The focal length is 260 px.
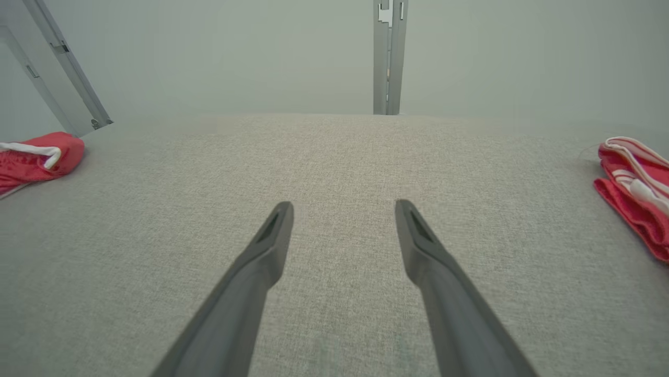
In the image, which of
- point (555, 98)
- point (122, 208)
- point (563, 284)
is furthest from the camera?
point (555, 98)

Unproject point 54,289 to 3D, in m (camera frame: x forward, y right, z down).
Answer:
(0.204, -0.235, 0.086)

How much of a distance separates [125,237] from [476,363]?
29.0cm

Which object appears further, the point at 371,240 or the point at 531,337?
the point at 371,240

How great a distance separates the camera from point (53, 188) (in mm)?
319

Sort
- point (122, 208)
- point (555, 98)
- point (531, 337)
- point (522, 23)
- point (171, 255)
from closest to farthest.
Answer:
point (531, 337) < point (171, 255) < point (122, 208) < point (522, 23) < point (555, 98)

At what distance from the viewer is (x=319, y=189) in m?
0.26

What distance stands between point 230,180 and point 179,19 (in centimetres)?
66.0

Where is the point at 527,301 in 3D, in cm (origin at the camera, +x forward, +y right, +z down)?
(16.2, 12.4, 7.3)

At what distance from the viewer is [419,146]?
314 mm

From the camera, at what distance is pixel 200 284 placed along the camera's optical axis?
19.2 cm

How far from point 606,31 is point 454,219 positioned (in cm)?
67.7

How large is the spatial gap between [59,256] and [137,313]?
0.13 m

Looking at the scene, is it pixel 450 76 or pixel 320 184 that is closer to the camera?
pixel 320 184

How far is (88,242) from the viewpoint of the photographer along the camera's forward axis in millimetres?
238

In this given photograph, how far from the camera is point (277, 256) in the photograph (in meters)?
0.08

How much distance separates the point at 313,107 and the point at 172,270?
0.64 meters

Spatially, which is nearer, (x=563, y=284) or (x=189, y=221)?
(x=563, y=284)

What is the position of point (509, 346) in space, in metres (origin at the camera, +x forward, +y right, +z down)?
(0.054, 0.037, 0.034)

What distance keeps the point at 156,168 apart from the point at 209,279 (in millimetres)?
207

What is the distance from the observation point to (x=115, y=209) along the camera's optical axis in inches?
10.57

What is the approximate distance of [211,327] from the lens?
0.06 metres

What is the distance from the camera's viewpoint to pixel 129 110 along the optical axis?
897 mm
